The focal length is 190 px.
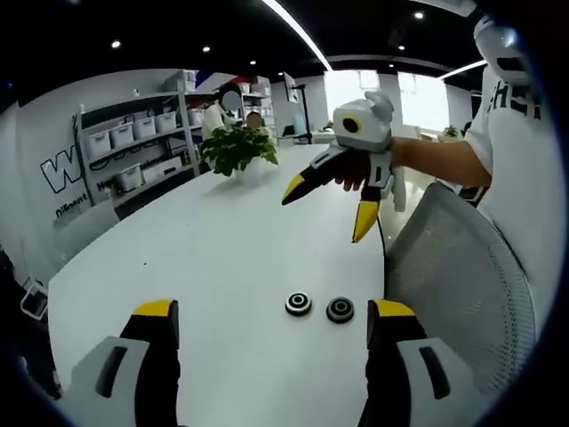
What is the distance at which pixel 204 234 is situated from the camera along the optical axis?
1.782 feet

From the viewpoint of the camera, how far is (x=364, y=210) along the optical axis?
222mm

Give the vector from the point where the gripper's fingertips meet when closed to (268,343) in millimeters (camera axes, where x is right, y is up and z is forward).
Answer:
(-23, -132, 121)

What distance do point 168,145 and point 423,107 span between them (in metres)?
6.36

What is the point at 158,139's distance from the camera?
208.1cm

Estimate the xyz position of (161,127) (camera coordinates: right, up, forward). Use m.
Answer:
(-1.482, 1.101, 1.786)

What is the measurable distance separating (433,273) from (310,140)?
2.19 metres

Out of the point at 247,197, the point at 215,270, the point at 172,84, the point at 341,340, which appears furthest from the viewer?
the point at 172,84

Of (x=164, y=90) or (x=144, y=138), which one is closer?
(x=144, y=138)

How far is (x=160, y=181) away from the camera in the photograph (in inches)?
77.17

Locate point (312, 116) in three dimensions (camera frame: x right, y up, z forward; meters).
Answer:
(0.944, 3.078, 5.117)

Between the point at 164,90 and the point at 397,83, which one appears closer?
the point at 164,90

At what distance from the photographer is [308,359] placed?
206mm

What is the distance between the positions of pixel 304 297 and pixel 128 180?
7.688 ft

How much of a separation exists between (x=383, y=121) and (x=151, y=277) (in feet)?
1.90

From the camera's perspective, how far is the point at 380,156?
0.22m

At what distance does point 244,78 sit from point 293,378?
5.21 metres

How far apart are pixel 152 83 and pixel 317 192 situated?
320.7cm

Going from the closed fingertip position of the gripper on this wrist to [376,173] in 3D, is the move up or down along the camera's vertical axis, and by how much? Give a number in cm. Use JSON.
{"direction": "up", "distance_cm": 11.7}

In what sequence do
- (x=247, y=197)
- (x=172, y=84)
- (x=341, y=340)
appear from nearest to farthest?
(x=341, y=340)
(x=247, y=197)
(x=172, y=84)

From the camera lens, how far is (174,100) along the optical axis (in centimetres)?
210.5

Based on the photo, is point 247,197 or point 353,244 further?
point 247,197

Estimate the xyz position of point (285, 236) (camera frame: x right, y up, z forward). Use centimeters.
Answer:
(1.1, -5.0, 48.5)

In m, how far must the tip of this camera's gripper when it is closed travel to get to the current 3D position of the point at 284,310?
0.20

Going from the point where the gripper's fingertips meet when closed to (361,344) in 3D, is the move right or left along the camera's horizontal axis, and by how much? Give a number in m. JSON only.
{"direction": "right", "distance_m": 0.113}

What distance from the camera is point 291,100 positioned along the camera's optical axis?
180.0 cm

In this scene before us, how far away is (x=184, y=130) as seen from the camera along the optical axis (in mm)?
2081
